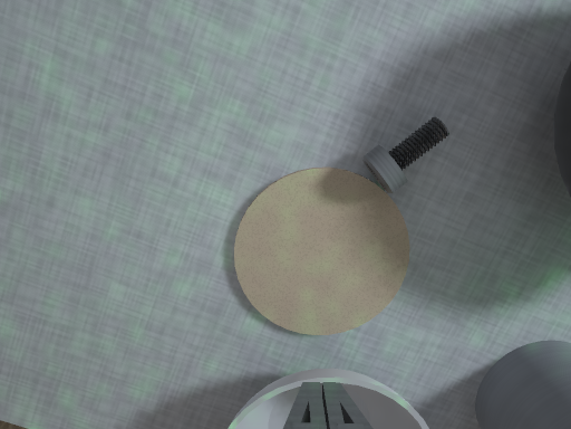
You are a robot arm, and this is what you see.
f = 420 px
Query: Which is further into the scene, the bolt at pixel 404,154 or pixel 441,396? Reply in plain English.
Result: Comparing how far the bolt at pixel 404,154 and pixel 441,396 are from the camera, the farther is pixel 441,396.
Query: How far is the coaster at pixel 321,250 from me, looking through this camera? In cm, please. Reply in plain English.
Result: The coaster at pixel 321,250 is at a depth of 22.1 centimetres.
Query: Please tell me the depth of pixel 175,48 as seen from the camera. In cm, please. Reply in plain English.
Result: The range from the camera to pixel 175,48 is 19.9 centimetres.
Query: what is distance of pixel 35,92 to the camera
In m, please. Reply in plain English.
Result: Pixel 35,92 has a depth from the camera of 0.203 metres.
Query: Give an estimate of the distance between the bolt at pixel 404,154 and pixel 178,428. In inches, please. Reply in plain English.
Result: The segment joining the bolt at pixel 404,154 and pixel 178,428 has a length of 7.9 inches.
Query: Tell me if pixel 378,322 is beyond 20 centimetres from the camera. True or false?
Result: true
